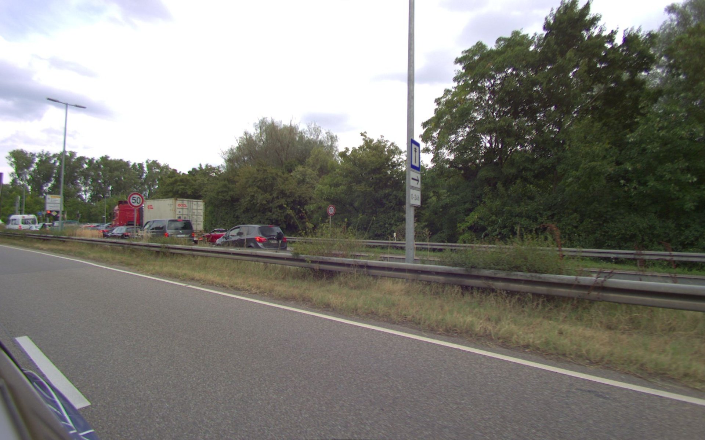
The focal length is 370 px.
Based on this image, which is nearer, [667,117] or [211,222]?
[667,117]

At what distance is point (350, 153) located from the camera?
33.7 metres

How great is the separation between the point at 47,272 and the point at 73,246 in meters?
13.2

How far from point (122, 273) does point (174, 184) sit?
56.4 m

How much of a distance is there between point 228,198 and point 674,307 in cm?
4128

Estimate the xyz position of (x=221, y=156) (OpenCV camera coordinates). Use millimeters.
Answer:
(-20812, -10110, 61022)

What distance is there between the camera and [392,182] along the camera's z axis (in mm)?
29534

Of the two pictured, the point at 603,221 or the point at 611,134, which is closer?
the point at 603,221

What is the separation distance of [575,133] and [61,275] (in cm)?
2270

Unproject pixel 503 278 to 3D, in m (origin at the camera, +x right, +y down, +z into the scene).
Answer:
(2.43, 0.89, 5.68)

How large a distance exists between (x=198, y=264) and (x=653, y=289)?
11.8 meters

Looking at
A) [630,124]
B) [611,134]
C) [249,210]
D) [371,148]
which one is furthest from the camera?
[249,210]

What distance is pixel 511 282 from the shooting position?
5.58 m

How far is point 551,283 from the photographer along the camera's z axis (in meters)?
5.27

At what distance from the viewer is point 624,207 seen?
20187mm

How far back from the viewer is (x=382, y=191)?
29.0 metres

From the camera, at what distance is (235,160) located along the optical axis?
192 ft

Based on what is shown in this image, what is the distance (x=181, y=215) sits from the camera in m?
28.8

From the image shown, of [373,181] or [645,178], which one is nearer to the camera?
[645,178]

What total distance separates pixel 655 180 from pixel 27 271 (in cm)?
2599

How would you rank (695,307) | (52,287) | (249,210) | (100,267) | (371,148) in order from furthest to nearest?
(249,210), (371,148), (100,267), (52,287), (695,307)

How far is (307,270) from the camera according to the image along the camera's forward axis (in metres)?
8.89

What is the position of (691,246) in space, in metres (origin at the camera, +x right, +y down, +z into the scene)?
(17.02, 1.31, 18.10)
